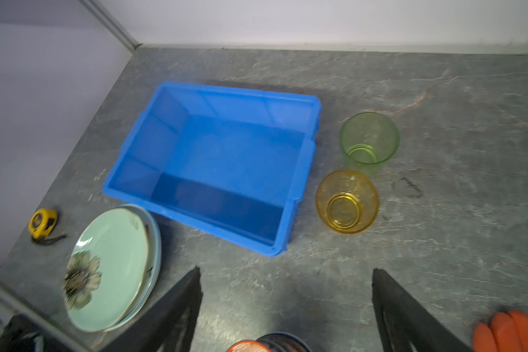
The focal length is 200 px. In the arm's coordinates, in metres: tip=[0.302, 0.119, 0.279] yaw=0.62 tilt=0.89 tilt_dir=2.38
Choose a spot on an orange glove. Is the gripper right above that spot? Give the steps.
Orange glove: pixel (513, 334)
Spot straight below the gripper: (320, 265)
Error right in the image ≈ 0.229 m
Error up in the image ≈ -0.071 m
Image right, in the arm's axes = (cos(yaw), sin(yaw)) = (cos(0.62), sin(0.62)) = (0.814, 0.581)
Image up, in the arm's axes = (-sin(yaw), cos(yaw)) = (-0.581, 0.814)
Move = error right × image right + error up × image up = 0.229 × (0.814, 0.581) + (-0.071) × (-0.581, 0.814) = (0.228, 0.075) m
Goal = tip + move = (0.302, 0.119) + (0.228, 0.075) = (0.530, 0.194) m
Distance to move = √(0.228² + 0.075²) = 0.240 m
Lined up (within 0.02 m)? 0.240 ≥ 0.02, so no
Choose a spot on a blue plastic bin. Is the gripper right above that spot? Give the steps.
Blue plastic bin: pixel (214, 160)
Spot straight below the gripper: (320, 265)
Error right in the image ≈ -0.218 m
Error up in the image ≈ 0.200 m
Image right, in the arm's axes = (cos(yaw), sin(yaw)) = (cos(0.62), sin(0.62)) = (0.814, 0.581)
Image up, in the arm's axes = (-sin(yaw), cos(yaw)) = (-0.581, 0.814)
Move = error right × image right + error up × image up = -0.218 × (0.814, 0.581) + 0.200 × (-0.581, 0.814) = (-0.294, 0.036) m
Goal = tip + move = (0.302, 0.119) + (-0.294, 0.036) = (0.008, 0.155) m
Distance to move = √((-0.294)² + 0.036²) = 0.296 m
Lined up (within 0.02 m)? 0.296 ≥ 0.02, so no
